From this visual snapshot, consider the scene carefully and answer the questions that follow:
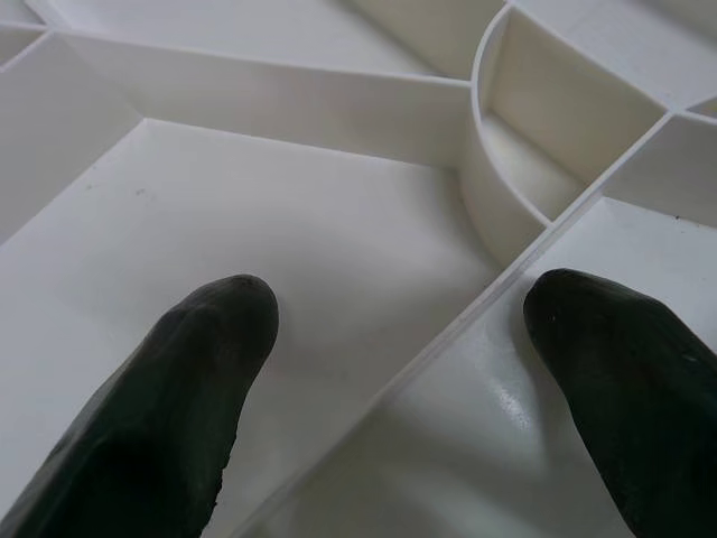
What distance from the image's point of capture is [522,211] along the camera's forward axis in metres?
0.104

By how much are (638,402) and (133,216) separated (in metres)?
0.133

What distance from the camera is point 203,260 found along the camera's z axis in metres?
0.126

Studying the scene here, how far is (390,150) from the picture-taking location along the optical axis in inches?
5.02

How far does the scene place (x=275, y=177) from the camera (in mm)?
135

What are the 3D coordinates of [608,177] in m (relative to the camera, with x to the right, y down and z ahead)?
(0.055, -0.019, 0.103)

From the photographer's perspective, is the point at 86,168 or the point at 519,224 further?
the point at 86,168

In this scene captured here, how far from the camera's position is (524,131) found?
126mm

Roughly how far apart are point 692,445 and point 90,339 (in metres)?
0.129

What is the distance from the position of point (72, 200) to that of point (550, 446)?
148 millimetres

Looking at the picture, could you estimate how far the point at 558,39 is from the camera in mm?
98

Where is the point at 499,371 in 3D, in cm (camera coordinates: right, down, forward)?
(2.9, 2.3, 9.8)

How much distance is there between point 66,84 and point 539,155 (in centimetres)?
13.4

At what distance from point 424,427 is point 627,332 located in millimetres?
45

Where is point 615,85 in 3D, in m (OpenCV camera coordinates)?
(0.054, -0.037, 0.098)

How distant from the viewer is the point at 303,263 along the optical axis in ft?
0.395

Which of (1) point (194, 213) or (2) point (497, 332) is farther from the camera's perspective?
(1) point (194, 213)

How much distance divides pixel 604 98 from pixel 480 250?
0.143ft

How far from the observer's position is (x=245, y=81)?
12.0 centimetres

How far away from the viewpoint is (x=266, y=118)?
5.20 inches

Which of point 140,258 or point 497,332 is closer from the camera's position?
point 497,332
